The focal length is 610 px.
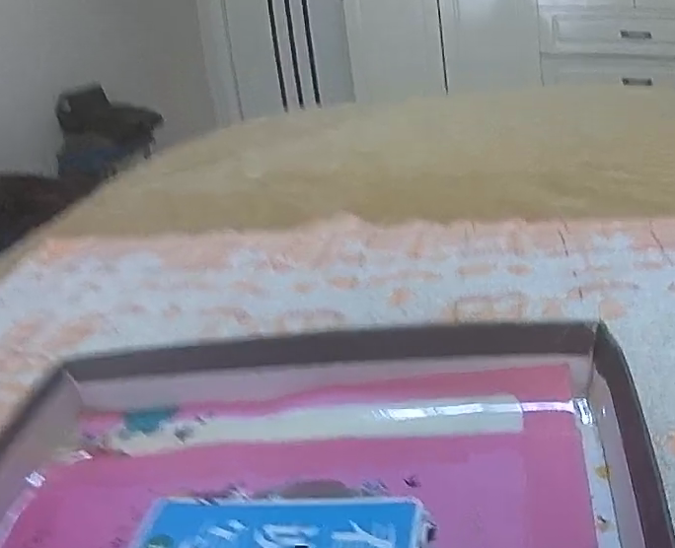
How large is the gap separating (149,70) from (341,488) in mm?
2968

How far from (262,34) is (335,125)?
2245mm

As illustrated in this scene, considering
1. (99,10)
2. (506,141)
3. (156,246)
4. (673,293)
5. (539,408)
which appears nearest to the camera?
(539,408)

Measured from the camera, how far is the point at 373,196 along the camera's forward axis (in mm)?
644

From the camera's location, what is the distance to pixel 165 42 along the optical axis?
9.605 feet

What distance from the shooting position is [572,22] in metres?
2.23

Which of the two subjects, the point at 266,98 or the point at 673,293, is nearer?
the point at 673,293

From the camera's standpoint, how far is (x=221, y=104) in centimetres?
340.2

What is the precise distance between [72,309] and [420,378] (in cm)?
37.2

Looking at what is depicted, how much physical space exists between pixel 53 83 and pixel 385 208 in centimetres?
215.9

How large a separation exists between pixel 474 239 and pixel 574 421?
235mm

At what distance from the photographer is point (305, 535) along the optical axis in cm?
21.8

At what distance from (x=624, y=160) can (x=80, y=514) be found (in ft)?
2.25

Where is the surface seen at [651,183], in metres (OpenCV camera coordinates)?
(0.326, -0.110, 0.585)

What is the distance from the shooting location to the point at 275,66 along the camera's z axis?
3.21 meters

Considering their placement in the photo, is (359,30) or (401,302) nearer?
(401,302)

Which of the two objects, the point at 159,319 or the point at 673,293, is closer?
the point at 673,293

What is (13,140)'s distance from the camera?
79.58 inches

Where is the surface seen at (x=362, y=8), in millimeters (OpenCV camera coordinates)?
(51, -1163, 2470)

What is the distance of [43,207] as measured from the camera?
161.1cm

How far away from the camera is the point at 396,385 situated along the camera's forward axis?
287mm

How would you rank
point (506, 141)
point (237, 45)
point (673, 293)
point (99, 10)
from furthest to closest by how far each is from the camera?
1. point (237, 45)
2. point (99, 10)
3. point (506, 141)
4. point (673, 293)

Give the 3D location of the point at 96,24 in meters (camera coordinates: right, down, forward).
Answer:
(-1.121, -1.156, 2.420)
